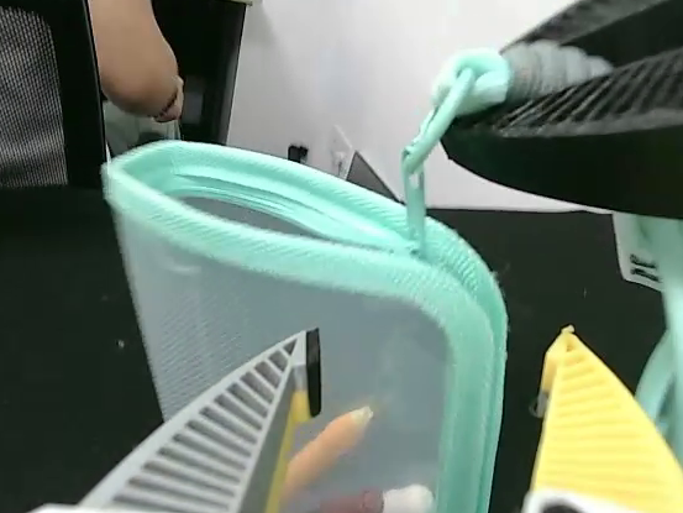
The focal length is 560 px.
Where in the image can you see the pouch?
(237, 315)

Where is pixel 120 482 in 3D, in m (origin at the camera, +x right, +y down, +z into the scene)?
(-0.032, 0.033, 0.083)

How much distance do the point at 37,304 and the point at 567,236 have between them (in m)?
0.53

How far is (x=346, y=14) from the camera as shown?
1.42 meters

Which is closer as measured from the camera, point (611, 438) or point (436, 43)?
point (611, 438)

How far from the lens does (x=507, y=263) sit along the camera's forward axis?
56.3cm

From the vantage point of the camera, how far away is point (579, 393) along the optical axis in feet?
0.37

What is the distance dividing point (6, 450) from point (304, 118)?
1.48 meters

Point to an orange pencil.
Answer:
(329,445)

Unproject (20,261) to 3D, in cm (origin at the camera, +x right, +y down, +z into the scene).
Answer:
(-22.9, 0.3, 40.5)

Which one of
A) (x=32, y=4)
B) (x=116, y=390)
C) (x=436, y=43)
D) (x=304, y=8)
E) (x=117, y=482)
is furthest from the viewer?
(x=304, y=8)

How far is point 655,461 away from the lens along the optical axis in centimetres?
9.1

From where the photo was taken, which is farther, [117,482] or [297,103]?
[297,103]

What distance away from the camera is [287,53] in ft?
5.51

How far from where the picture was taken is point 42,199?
464 millimetres

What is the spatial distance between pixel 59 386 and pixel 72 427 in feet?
0.10

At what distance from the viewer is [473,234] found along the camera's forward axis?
1.950 feet

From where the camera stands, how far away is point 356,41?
1.41 metres

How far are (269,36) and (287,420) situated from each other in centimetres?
178.7
